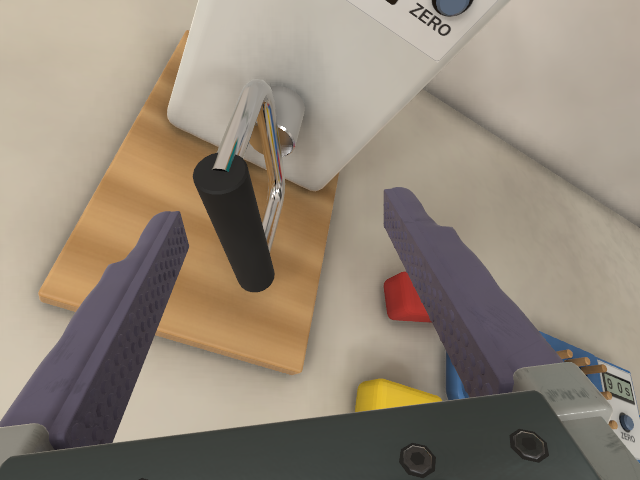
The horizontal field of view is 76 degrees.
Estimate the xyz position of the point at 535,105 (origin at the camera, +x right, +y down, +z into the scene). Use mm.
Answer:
(329, -206, 625)

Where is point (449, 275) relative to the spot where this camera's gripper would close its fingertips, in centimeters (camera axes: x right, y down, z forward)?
(4.9, 1.8, -5.9)

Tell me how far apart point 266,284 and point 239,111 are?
4.94 inches

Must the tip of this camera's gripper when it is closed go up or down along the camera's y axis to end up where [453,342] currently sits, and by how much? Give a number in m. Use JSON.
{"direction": "down", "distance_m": 0.034}

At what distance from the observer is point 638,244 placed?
78.8 centimetres

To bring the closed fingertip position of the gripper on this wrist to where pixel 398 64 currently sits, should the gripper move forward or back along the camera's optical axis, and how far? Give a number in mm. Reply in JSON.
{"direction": "forward", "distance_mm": 104}

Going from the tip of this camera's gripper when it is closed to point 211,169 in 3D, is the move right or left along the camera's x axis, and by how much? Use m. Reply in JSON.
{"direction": "left", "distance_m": 0.040}

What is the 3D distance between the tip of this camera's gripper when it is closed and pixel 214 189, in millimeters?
51

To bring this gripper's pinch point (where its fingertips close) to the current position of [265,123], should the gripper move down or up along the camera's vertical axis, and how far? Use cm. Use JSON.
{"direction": "up", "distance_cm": 6.9}

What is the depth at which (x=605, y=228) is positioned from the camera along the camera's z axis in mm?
747

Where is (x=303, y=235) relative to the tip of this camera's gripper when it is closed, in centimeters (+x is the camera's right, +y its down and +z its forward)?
(-0.1, 0.5, 22.3)

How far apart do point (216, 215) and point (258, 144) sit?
0.340ft

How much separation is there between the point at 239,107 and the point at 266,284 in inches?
4.99

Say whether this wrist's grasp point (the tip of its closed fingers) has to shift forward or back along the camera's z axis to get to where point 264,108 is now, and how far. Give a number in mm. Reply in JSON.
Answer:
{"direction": "forward", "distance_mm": 95}

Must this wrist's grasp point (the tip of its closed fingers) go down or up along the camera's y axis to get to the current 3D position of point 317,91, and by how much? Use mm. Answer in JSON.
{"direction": "up", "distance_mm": 101}

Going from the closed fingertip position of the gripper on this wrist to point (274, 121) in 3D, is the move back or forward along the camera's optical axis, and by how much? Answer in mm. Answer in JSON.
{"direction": "forward", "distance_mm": 108}

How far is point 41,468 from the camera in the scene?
0.188 feet

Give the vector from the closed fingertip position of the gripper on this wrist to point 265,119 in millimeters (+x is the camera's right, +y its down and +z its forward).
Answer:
(-22, -71, 103)

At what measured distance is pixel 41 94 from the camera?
342 millimetres

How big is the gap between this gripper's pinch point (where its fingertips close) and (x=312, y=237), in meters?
0.227
